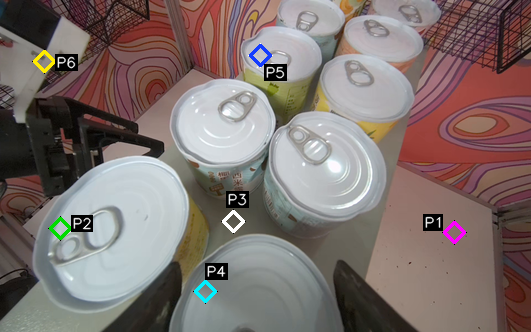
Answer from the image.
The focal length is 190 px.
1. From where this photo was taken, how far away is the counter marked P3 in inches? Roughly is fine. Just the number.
6
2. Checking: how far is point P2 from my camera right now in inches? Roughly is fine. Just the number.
4
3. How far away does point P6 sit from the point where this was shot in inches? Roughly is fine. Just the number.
6
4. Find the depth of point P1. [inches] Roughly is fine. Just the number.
20
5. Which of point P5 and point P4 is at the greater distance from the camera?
point P5
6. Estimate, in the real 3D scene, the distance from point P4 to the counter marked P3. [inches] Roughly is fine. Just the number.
3
